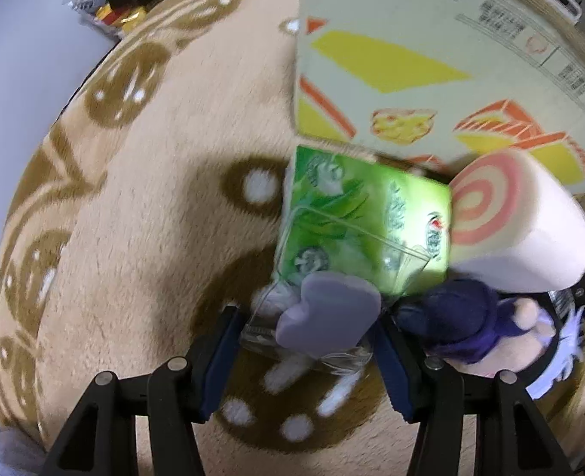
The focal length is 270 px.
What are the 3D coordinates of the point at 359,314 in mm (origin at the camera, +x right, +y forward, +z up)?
(22, 82, -25)

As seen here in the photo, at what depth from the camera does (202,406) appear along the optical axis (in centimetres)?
6.1

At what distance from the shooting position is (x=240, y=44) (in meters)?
0.16

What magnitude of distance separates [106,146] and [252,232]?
0.482 feet

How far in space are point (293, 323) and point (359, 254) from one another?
0.107 ft

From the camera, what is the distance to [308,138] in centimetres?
13.5

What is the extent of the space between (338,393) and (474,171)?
125 mm

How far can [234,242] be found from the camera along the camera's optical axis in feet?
0.41

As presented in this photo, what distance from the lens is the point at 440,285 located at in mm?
86

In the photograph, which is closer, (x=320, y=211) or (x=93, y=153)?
(x=320, y=211)

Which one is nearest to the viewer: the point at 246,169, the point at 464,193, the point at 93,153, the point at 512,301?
the point at 512,301

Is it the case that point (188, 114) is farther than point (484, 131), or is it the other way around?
point (188, 114)

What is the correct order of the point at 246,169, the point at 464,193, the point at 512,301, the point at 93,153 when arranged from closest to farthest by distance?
the point at 512,301, the point at 464,193, the point at 246,169, the point at 93,153

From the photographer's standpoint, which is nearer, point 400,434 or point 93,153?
point 400,434

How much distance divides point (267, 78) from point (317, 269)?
0.432ft

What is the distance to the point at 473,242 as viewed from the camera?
86mm

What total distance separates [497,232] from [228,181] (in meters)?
0.12

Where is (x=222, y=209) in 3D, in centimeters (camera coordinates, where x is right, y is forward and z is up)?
(-3.5, 13.0, 1.4)

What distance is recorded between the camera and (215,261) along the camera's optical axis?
0.409ft

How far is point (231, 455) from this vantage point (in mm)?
106

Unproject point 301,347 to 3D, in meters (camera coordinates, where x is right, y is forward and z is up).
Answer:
(0.003, 0.092, -0.041)

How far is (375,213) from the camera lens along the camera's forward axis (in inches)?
3.66
